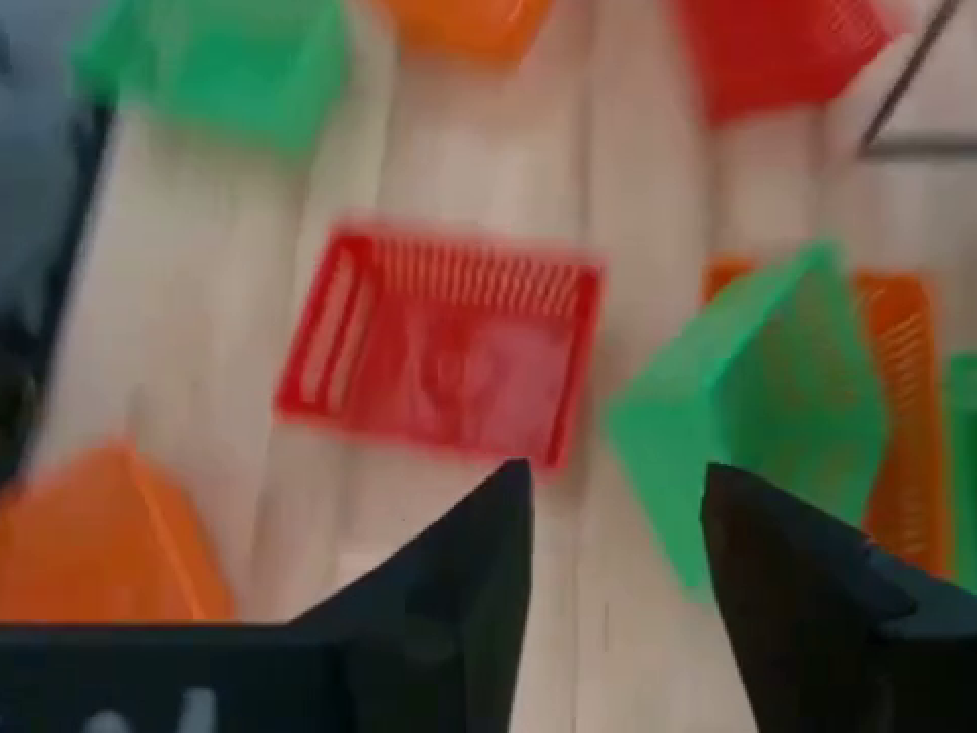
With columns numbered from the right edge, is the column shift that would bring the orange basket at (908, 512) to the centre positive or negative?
Positive
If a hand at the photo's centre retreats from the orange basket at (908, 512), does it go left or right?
Left
